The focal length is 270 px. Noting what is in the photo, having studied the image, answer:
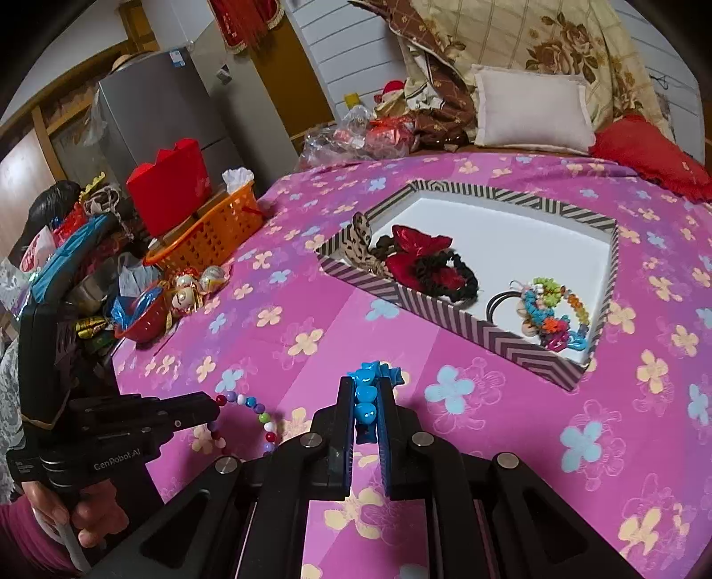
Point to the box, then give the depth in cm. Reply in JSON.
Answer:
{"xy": [444, 308], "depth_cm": 21.3}

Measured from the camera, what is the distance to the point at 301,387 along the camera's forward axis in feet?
0.82

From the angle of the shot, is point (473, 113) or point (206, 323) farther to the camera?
point (473, 113)

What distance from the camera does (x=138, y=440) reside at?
0.347ft

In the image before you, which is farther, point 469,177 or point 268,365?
point 469,177

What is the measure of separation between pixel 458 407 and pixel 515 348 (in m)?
0.06

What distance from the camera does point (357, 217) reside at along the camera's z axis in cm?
31.8

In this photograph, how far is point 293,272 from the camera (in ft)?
1.34

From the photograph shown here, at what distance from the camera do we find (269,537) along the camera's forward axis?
4.2cm

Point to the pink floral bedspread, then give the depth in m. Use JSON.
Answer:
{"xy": [312, 320], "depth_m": 0.313}

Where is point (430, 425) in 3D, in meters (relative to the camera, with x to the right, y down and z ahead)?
(0.053, 0.079, 0.186)

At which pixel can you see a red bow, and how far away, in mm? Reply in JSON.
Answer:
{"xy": [416, 249], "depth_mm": 289}

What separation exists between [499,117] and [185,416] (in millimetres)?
996

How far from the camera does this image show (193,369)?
0.33m

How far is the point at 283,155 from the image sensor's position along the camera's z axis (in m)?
1.41

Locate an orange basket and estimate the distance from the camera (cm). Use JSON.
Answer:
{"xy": [213, 240], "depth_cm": 53.1}

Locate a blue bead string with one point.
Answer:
(366, 397)

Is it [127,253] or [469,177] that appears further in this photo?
[127,253]

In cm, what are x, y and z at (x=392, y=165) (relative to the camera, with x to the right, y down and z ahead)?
(8.9, -39.9, 64.4)

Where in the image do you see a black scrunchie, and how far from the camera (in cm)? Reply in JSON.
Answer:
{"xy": [458, 276], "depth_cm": 26.4}

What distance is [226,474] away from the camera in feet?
0.20

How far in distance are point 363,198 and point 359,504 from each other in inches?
20.69

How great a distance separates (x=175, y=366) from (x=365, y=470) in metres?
0.34
